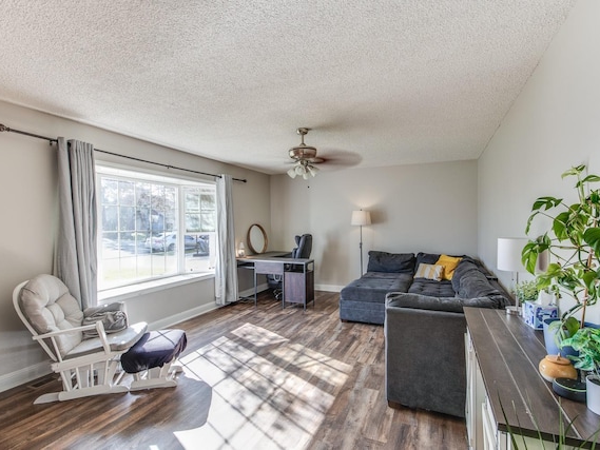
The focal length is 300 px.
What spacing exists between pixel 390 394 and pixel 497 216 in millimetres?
2327

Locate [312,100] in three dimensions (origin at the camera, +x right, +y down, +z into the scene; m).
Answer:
(0.11, -1.08, 2.61)

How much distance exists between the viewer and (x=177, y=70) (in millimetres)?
2092

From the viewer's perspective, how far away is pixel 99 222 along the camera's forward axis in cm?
357

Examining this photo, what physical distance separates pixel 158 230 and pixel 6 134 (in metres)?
1.95

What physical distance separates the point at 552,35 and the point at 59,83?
330 centimetres

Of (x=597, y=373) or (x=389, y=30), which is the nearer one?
(x=597, y=373)

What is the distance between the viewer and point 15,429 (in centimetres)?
213

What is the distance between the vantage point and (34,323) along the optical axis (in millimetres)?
2400

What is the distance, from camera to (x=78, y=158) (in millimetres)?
3036

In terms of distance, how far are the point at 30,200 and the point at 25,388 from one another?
1632 mm

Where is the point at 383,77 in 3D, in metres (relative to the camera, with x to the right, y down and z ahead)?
(0.61, -1.08, 2.20)

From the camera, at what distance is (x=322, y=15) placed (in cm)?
153

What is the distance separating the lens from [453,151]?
4.46m

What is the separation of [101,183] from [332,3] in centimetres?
338

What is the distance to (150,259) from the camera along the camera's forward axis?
4227 millimetres

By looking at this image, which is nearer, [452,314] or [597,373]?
[597,373]

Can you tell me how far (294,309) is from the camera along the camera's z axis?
193 inches

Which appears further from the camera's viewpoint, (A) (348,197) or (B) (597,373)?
(A) (348,197)

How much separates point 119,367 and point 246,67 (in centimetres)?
300

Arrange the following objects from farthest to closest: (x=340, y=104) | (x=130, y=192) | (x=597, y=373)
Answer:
(x=130, y=192) → (x=340, y=104) → (x=597, y=373)

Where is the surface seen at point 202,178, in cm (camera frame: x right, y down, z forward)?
(-152, -73, 479)

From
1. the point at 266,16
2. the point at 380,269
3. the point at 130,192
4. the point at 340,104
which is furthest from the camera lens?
the point at 380,269
